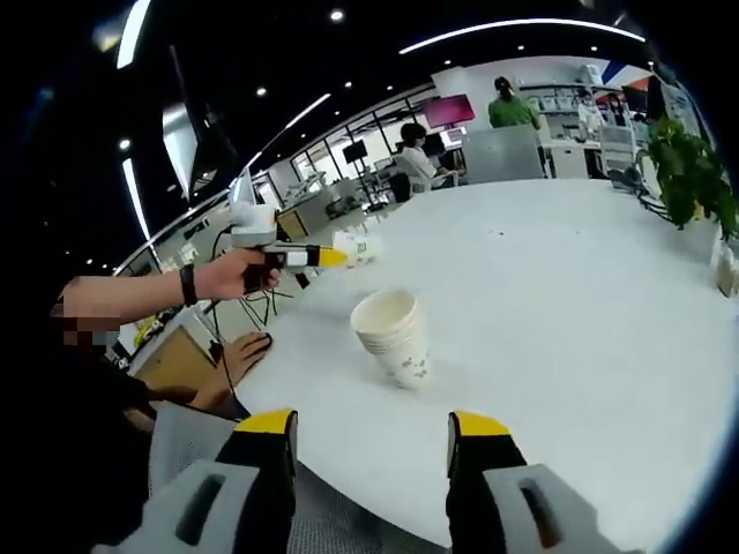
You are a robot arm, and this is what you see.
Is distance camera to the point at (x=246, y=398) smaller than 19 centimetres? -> No
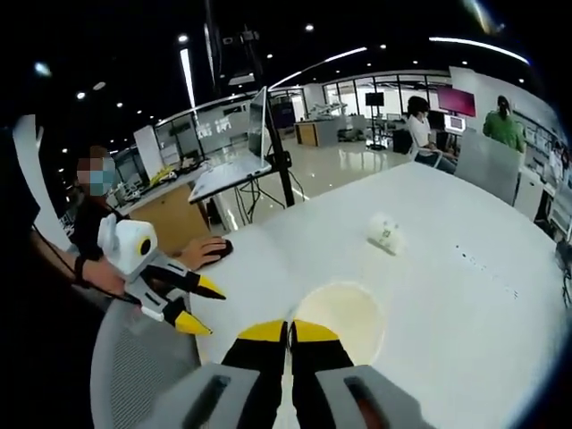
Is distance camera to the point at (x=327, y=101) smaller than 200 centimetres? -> No
